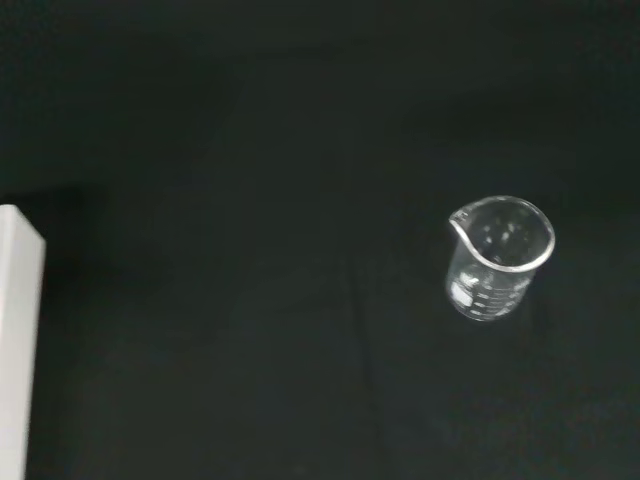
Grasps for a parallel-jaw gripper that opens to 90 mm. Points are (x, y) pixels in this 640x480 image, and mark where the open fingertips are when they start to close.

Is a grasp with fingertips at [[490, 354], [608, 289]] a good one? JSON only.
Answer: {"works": false, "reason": "misses"}

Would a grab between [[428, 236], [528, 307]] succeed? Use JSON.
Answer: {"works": true}

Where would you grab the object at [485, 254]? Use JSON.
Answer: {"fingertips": [[431, 226], [556, 277]]}

